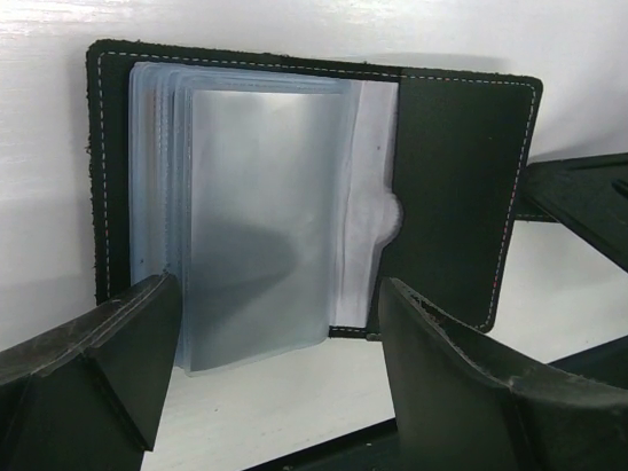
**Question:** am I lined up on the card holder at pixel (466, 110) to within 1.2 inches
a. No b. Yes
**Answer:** a.

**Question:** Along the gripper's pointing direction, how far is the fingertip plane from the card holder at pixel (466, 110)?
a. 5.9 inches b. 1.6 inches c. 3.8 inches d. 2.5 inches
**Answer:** d.

